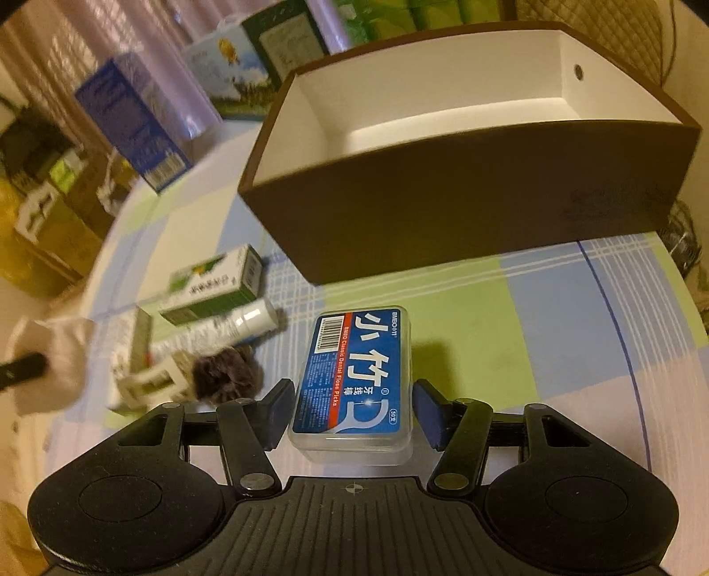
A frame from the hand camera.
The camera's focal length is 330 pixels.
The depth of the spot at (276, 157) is 9.8 in.
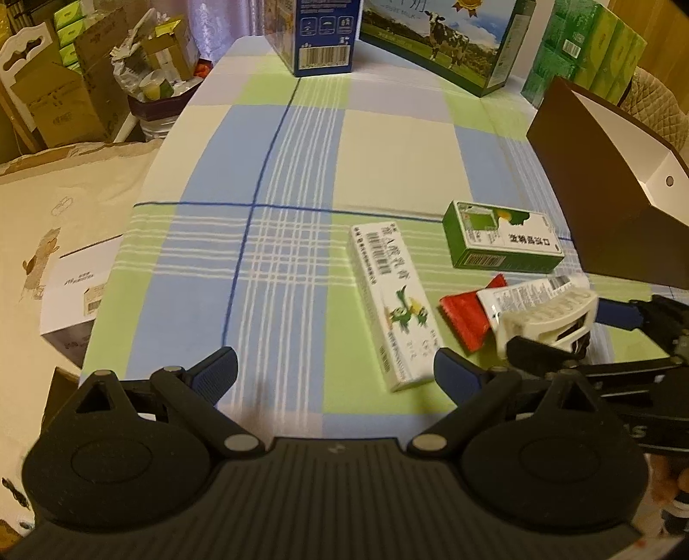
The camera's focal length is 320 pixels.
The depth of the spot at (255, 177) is 11.6 in.
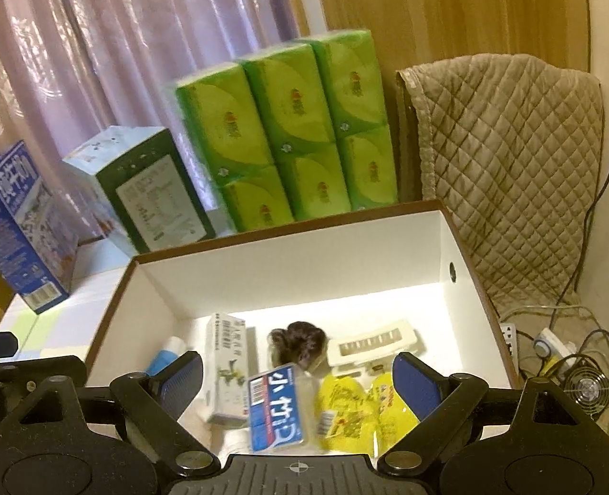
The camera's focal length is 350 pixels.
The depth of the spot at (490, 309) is 8.8 in.
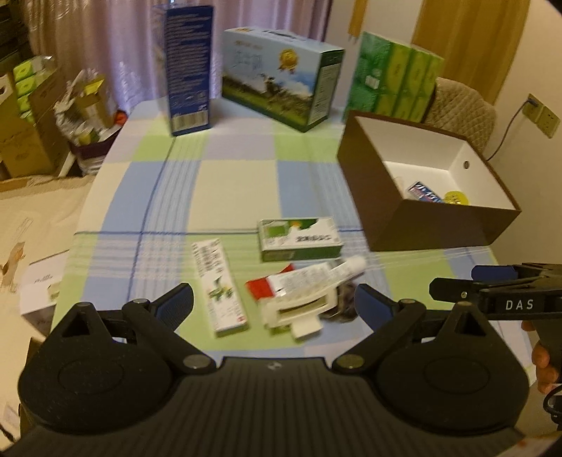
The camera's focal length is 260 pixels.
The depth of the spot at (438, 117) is 27.0 in.
